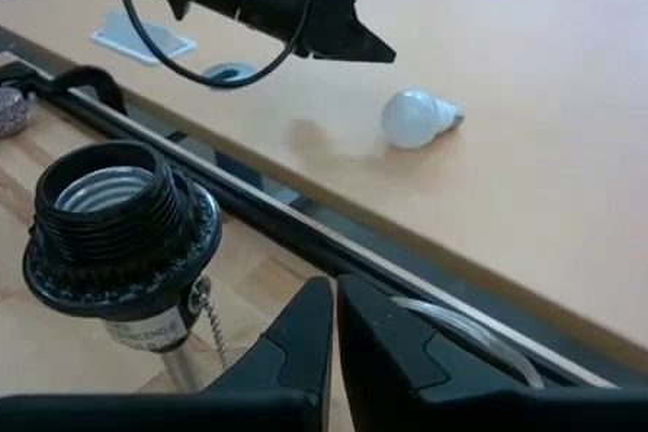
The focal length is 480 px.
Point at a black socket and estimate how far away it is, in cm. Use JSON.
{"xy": [125, 229], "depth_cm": 11.6}
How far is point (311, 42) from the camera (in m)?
0.421
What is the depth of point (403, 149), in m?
0.483
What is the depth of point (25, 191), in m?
0.478
